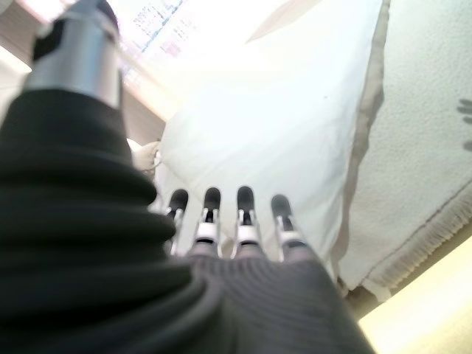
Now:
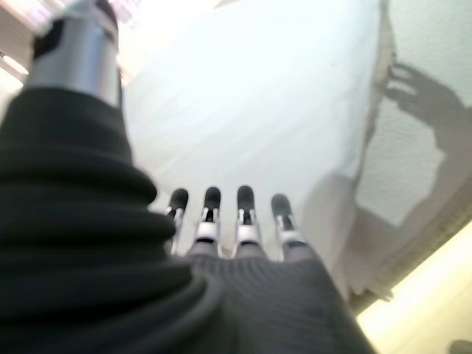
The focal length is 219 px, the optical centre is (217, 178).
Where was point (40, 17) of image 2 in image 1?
hidden
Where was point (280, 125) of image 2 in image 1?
[282, 147]
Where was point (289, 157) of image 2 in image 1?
[288, 173]
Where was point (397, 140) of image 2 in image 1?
[387, 156]
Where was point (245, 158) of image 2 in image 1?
[255, 175]
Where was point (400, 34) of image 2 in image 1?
[387, 64]
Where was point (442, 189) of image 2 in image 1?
[433, 199]
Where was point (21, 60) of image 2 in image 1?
hidden
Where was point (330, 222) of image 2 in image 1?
[324, 226]
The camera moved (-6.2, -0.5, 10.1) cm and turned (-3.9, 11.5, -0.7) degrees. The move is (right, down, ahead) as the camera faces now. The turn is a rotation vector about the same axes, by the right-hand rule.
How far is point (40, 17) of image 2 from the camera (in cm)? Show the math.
Match in image 1: hidden, so can't triangulate
Depth ≈ 207.1 cm
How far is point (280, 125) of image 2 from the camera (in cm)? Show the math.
Match in image 1: (282, 147)
Lens distortion: small
Without the rotation = (282, 147) rotated by (3.9, -11.5, 0.7) degrees = (237, 134)
Parallax in x = 237 − 280 = -43 px
Pixels from centre = 237 − 217 = 20 px
Depth = (focal length × move right − pixels from centre × move ahead) ÷ parallax = (219 × (-6.2) − 20 × 10.1) ÷ (-43) = (-1357.8 − 202) ÷ (-43) = -1559.8 ÷ (-43) = 36.3 cm
